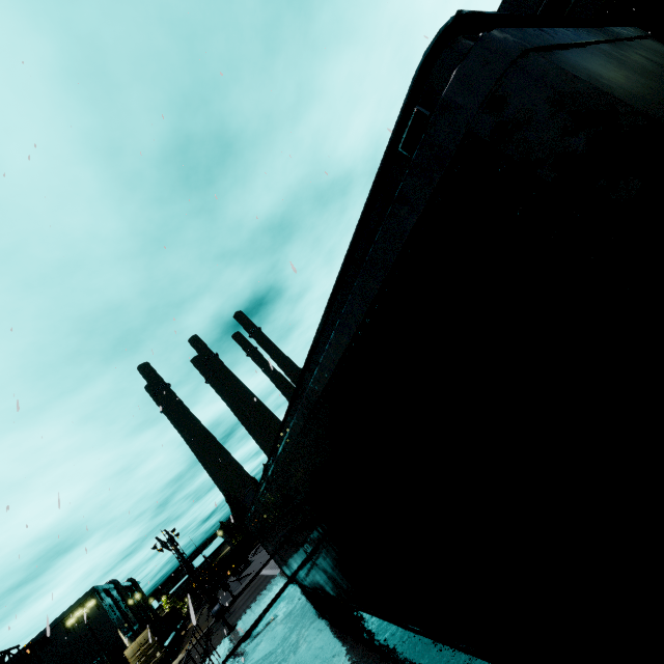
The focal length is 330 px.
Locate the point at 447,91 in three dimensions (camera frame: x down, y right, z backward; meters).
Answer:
(-0.69, 0.33, -0.95)

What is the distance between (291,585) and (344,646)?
41.3 ft

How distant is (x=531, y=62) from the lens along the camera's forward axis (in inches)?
34.7

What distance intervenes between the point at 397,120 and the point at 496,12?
18.1 inches

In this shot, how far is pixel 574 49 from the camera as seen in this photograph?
115 centimetres

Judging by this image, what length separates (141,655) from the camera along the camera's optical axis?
3334 centimetres

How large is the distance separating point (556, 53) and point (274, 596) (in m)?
22.5

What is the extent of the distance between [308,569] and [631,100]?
925 centimetres

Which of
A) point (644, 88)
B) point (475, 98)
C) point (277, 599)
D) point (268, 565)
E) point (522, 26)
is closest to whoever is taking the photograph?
point (475, 98)

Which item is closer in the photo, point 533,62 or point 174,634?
point 533,62

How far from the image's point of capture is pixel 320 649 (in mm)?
9219

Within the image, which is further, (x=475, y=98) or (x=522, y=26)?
(x=522, y=26)

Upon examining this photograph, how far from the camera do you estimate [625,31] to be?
185 centimetres

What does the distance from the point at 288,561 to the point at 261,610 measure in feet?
36.6

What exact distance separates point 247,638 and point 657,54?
75.2ft

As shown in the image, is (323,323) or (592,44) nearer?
(592,44)

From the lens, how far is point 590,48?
4.13ft

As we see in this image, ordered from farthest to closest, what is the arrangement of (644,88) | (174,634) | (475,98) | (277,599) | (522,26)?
(174,634)
(277,599)
(522,26)
(644,88)
(475,98)

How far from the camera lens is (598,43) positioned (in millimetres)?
1359

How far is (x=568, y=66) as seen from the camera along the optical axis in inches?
37.1

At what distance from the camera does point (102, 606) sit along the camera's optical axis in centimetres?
5391

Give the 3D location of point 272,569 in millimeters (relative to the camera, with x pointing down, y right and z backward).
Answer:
(20663, -5200, -28938)

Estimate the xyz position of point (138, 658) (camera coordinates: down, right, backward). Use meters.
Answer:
(32.56, -19.31, -33.12)
